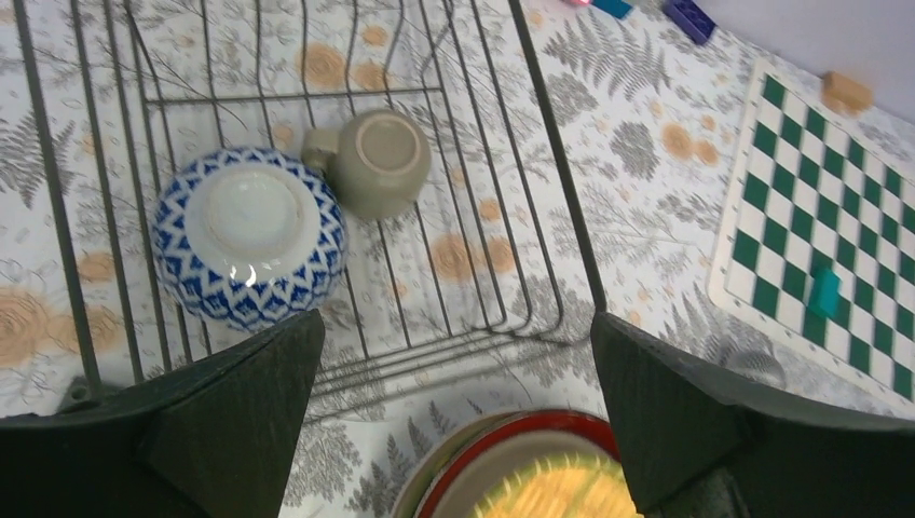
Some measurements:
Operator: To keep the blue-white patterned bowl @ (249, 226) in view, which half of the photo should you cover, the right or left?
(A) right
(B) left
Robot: (A)
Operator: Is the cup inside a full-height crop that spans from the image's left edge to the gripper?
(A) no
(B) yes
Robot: (B)
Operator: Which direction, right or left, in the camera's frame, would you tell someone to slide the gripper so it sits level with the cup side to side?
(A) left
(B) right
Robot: (A)
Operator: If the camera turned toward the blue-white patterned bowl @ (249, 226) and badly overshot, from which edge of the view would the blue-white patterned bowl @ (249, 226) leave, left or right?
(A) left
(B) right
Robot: (B)
